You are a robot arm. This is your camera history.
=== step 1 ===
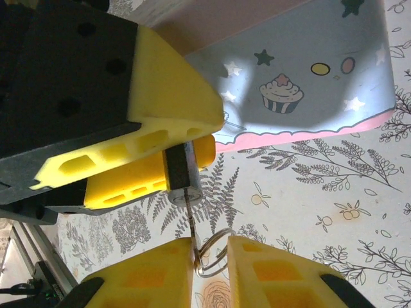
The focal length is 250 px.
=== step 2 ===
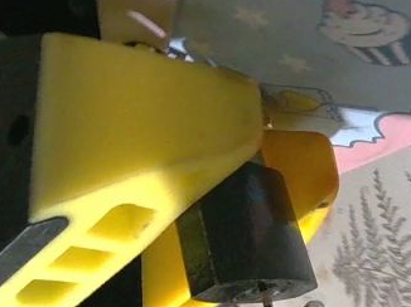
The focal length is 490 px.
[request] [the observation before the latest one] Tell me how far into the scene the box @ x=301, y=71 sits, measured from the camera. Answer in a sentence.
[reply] From where the picture was taken, the box @ x=301, y=71 is about 8.6 cm away.
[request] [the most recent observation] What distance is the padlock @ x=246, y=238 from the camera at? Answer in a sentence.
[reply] From the lens, the padlock @ x=246, y=238 is about 9.0 cm away.
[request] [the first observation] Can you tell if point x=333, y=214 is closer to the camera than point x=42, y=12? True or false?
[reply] False
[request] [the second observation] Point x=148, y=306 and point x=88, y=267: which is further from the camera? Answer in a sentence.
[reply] Measured from the camera, the farther of point x=148, y=306 and point x=88, y=267 is point x=148, y=306.
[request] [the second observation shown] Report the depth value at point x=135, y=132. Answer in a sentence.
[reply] In camera coordinates, point x=135, y=132 has a depth of 8.4 cm.
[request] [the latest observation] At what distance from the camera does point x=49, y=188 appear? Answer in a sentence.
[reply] Point x=49, y=188 appears at a camera distance of 8.1 cm.
